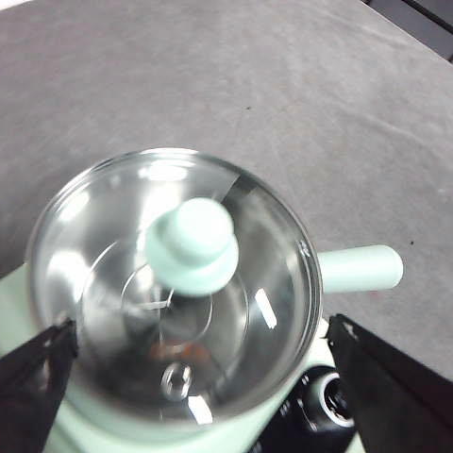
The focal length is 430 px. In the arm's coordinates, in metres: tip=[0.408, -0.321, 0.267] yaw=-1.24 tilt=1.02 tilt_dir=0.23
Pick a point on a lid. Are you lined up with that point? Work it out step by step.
Lid: at (168, 254)
Spot straight below the gripper: (173, 412)
Offset right in the image ≈ -0.009 m
Offset up in the image ≈ 0.063 m
Image right, in the arm's axes = (cos(yaw), sin(yaw)) = (cos(-1.24), sin(-1.24)) = (0.325, -0.946)
Image up, in the arm's axes = (-sin(yaw), cos(yaw)) = (0.946, 0.325)
Move = offset right * image right + offset up * image up = -0.009 * (0.325, -0.946) + 0.063 * (0.946, 0.325) = (0.057, 0.029) m
Target = tip + move = (0.408, -0.321) + (0.057, 0.029) = (0.465, -0.292) m
Distance to move = sqrt(0.057^2 + 0.029^2) = 0.064 m
Lined up (within 0.02 m)? 0.064 >= 0.02, so no
